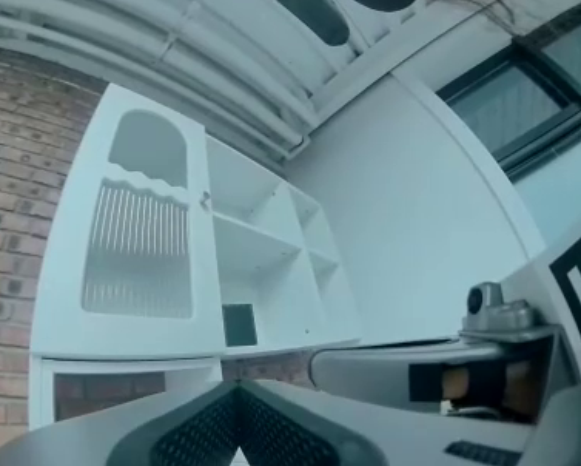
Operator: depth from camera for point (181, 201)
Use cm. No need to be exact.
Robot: 45
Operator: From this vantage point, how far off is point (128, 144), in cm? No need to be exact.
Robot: 48
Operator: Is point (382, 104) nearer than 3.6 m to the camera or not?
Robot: yes
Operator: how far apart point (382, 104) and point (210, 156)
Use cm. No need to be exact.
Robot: 130
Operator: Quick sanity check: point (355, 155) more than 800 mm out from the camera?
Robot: yes
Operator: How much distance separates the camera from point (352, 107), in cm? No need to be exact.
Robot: 165
